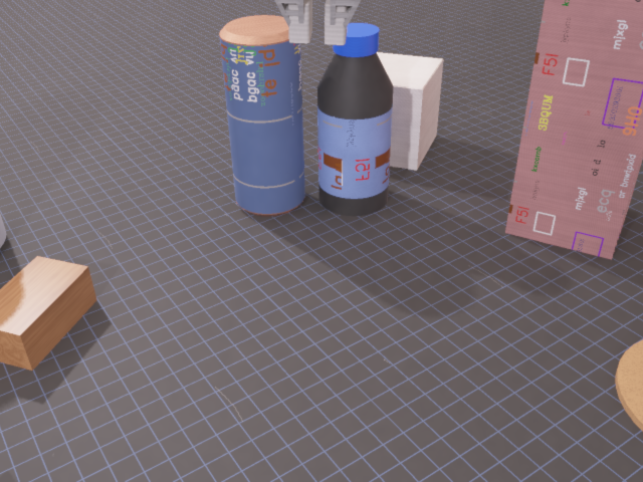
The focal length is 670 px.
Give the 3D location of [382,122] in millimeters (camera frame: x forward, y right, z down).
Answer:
(460, 41, -81)

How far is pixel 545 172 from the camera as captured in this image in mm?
437

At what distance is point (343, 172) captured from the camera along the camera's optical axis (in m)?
0.476

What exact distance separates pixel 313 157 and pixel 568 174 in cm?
21.7

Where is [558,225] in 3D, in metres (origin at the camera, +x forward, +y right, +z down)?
(0.452, 0.156, -0.010)

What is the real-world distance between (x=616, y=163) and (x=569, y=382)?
14.0 cm

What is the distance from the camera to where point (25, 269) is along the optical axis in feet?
1.317

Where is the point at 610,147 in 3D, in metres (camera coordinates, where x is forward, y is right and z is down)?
(0.409, 0.172, -0.056)

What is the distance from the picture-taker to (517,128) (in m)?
0.612

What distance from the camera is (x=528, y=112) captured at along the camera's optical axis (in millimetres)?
422

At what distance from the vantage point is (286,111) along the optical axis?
45.1 centimetres

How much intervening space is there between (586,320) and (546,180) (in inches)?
3.74

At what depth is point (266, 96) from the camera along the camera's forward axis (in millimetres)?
439

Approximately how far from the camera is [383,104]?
454 millimetres

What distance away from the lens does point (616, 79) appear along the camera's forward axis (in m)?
0.388
